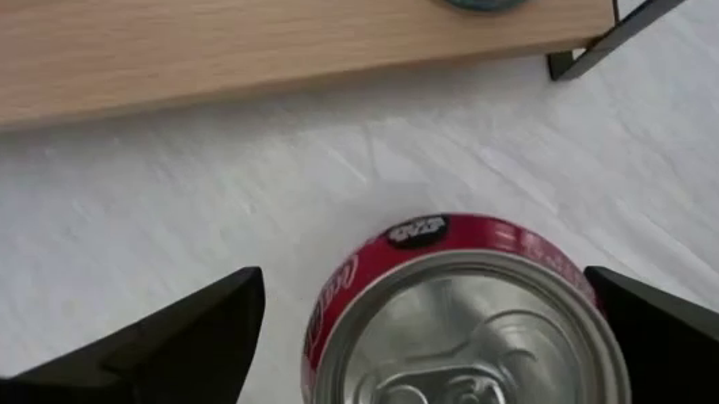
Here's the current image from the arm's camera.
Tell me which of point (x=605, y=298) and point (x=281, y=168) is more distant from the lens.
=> Point (x=281, y=168).
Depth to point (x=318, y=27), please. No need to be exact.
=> Roughly 0.16 meters.
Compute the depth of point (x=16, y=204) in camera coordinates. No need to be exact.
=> Roughly 0.22 meters.
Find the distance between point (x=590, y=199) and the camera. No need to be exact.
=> Roughly 0.19 meters.
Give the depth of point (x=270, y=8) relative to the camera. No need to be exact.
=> Roughly 0.16 meters.
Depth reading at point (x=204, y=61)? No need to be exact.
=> Roughly 0.16 meters.
